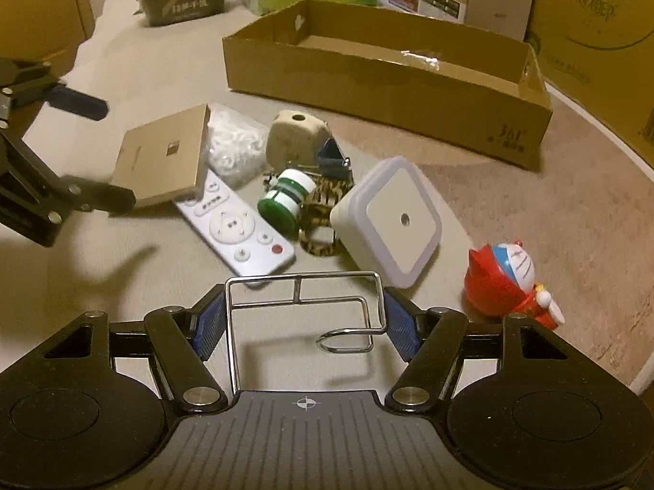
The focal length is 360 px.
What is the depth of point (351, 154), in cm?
30.8
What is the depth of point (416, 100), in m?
0.302
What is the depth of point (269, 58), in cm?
33.9
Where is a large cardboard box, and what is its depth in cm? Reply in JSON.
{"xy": [469, 87], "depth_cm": 27.0}
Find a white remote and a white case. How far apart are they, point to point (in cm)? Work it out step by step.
White remote: pixel (230, 227), depth: about 23.6 cm
White case: pixel (387, 223), depth: about 19.6 cm
Gap in the image plane: about 9.6 cm
Depth gap = 23.6 - 19.6 = 4.0 cm
Straight-line distance = sqrt(gap in the image plane^2 + depth gap^2) = sqrt(9.6^2 + 4.0^2) = 10.4 cm
